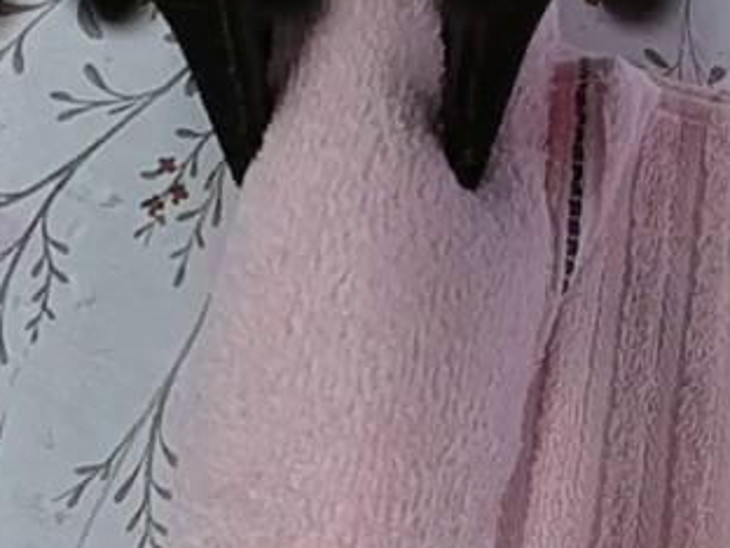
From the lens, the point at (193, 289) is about 15 cm away.
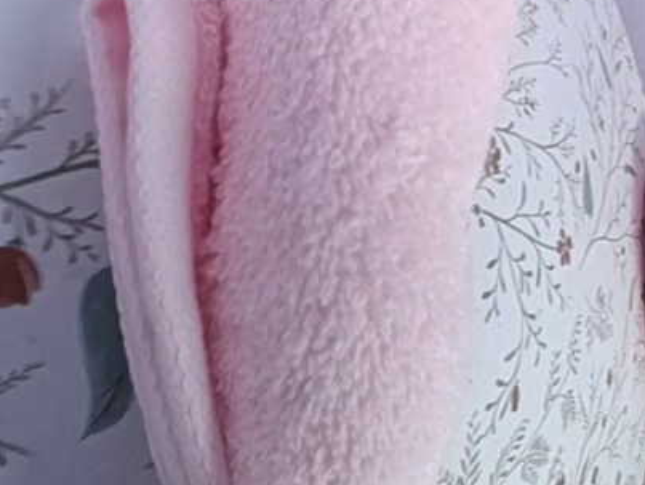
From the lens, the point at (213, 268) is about 7 cm away.
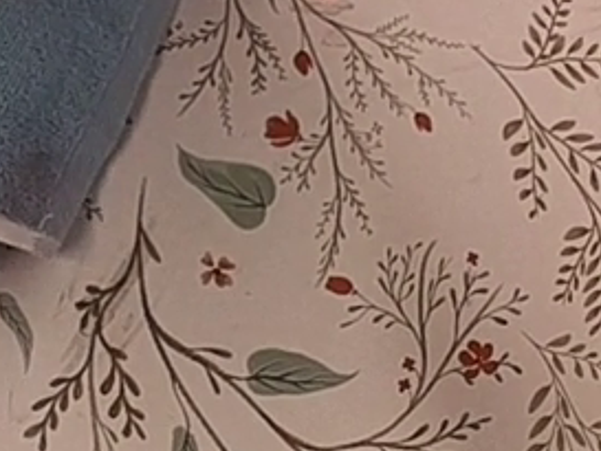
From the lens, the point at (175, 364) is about 22 cm away.
